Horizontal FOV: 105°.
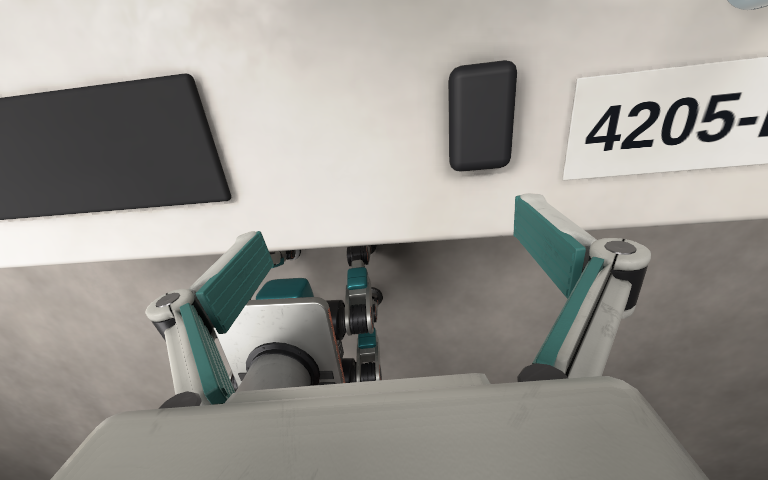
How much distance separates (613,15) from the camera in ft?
0.960

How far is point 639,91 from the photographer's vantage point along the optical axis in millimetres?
314

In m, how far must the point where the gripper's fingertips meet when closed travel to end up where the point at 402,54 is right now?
0.244

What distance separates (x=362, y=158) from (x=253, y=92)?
0.145m

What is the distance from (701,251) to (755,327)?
1.678ft

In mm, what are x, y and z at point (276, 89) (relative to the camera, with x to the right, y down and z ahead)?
(-124, -173, 340)

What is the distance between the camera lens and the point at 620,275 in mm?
99

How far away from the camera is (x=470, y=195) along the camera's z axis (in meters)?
0.376

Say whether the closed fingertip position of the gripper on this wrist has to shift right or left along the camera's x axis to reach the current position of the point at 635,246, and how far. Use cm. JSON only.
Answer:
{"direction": "right", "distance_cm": 8.6}

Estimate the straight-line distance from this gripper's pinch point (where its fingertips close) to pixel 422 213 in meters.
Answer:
0.226

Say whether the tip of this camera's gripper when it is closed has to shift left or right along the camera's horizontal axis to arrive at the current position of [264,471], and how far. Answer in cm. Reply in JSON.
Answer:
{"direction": "left", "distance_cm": 1.8}

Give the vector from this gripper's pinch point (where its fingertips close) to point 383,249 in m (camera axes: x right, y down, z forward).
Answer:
(-0.003, 0.044, 1.070)

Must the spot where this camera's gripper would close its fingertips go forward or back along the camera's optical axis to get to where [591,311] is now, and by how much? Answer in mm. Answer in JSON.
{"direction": "back", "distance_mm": 89}

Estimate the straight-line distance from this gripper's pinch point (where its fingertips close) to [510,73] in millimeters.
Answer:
241

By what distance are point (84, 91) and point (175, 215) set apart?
0.165 metres

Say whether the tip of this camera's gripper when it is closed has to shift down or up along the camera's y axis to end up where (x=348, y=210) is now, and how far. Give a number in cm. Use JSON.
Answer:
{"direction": "up", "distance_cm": 3.5}

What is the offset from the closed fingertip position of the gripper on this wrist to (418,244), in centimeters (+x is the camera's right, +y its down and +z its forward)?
(14.2, 2.3, 105.0)

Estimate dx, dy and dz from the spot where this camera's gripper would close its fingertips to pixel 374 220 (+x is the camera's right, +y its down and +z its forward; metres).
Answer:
(-0.014, -0.022, 0.227)

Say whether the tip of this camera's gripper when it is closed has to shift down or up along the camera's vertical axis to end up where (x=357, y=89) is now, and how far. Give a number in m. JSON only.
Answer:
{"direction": "up", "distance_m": 0.166}

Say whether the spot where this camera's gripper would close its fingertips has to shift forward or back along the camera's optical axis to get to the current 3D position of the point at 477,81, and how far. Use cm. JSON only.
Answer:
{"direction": "forward", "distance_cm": 12.9}
